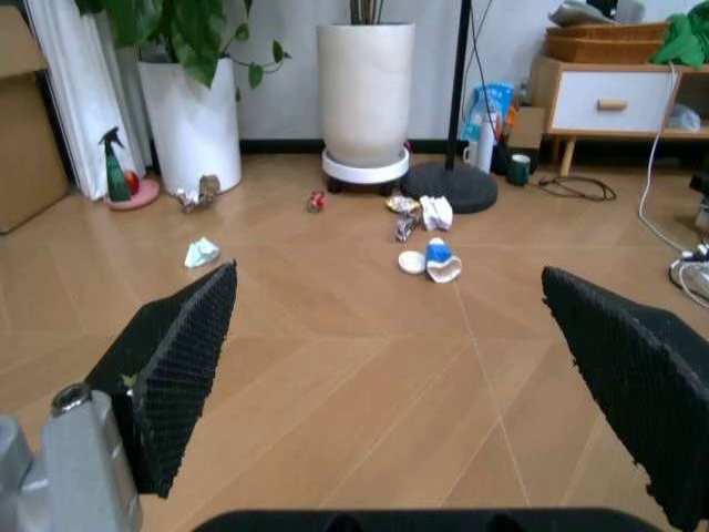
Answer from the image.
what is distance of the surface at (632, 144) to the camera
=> In camera coordinates, the surface at (632, 144) has a depth of 197 centimetres.
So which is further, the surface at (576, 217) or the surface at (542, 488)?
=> Comparing the surface at (542, 488) and the surface at (576, 217), the more distant object is the surface at (576, 217).
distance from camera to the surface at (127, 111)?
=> The z-distance from the camera to the surface at (127, 111) is 161 centimetres.
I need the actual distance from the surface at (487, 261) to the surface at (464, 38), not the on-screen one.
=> The segment joining the surface at (487, 261) and the surface at (464, 38) has a length of 69 centimetres.
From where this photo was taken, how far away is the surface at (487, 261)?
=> The surface at (487, 261) is at a depth of 119 centimetres.
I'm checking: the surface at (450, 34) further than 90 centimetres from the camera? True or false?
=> true
